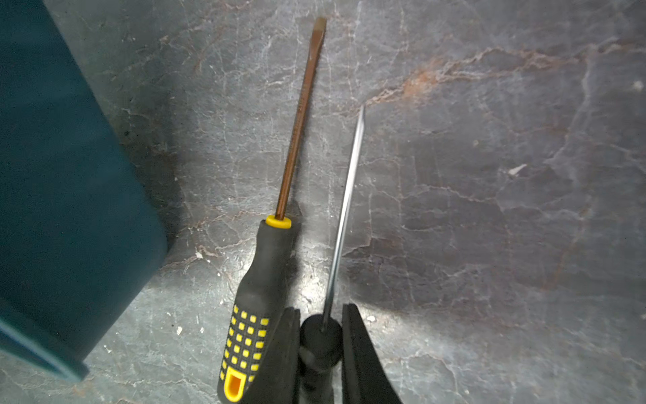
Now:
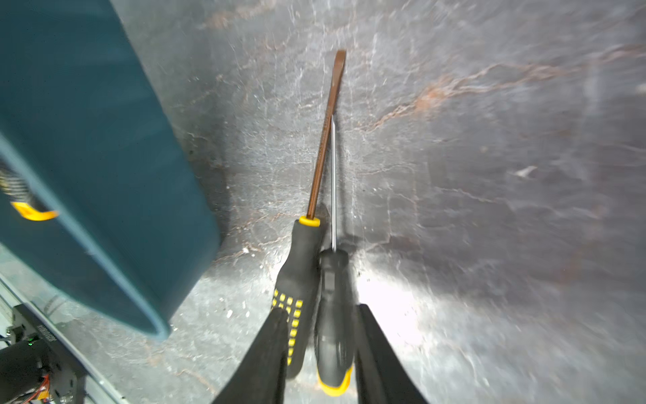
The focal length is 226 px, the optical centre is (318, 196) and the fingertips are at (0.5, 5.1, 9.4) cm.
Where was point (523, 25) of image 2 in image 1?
[523, 6]
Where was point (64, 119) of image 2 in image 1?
out of view
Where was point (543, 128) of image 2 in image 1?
[537, 123]
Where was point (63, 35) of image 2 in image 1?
out of view
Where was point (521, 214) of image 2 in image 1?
[510, 216]
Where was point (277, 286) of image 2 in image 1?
[238, 301]
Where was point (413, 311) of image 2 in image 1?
[393, 321]
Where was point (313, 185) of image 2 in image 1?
[283, 179]
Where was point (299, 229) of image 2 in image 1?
[266, 232]
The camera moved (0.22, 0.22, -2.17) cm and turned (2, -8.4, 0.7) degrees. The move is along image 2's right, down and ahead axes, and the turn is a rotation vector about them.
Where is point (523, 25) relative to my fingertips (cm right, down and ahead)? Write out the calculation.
Same point in image 1: (523, 6)
Lens distortion: small
Without the rotation = (523, 6) rotated by (-2, 8.4, -0.7) degrees = (582, -13)
Disparity in x = 582 - 523 = 59 px
Pixels from centre = 582 - 318 = 264 px
Depth = (focal length * move right - pixels from centre * move ahead) / disparity = (226 * 0.22 - 264 * (-2.17)) / 59 = (49.72 - (-572.88)) / 59 = 622.6 / 59 = 10.6 cm
Right of the camera ≈ 9.7 cm
Down from the camera ≈ -7.5 cm
From the fingertips = (right, down, depth) - fingertips = (9.7, -7.5, 10.6) - (0.5, 5.1, 9.4) = (9.2, -12.6, 1.2) cm
Would closing now pinch that exact spot? no
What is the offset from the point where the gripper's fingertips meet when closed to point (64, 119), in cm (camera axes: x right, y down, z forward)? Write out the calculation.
Same point in image 1: out of view, so can't triangulate
Estimated depth ≈ 8.2 cm
Right of the camera ≈ -9.2 cm
Down from the camera ≈ -2.6 cm
From the fingertips = (right, down, depth) - fingertips = (-9.2, -2.6, 8.2) - (0.5, 5.1, 9.4) = (-9.7, -7.7, -1.2) cm
Would closing now pinch that exact spot? no
